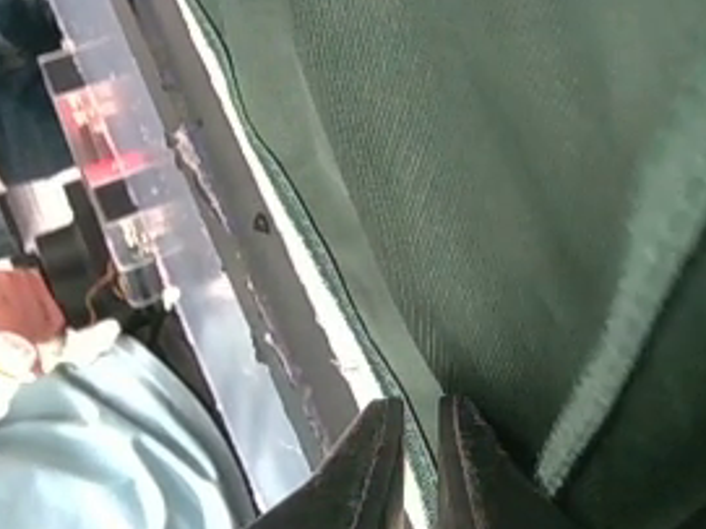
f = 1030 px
[request] Can you estimate how far the spot at (676, 238) is from the spot at (321, 181) (cm)?
[reply] ~11.1 centimeters
[request] Given the spot at (524, 428) and the spot at (332, 319), return the one farther from the camera.
[reply] the spot at (332, 319)
[request] what depth is the spot at (204, 118) at
Give it in cm.
[reply] ~30.6 centimeters
[request] I need to know: is the spot at (358, 157) over 10 centimeters from the camera?
[reply] yes
[request] Quick one: depth of the spot at (321, 181) (cm)?
[reply] ~18.5 centimeters
[request] What depth does the camera see the spot at (676, 238) at (cm)?
[reply] ~8.0 centimeters
[request] How far back from the lens is the spot at (402, 311) (cm)?
[reply] ~15.7 centimeters
[request] Can you measure the spot at (358, 157) to the spot at (402, 311) (cm)?
[reply] ~2.4 centimeters
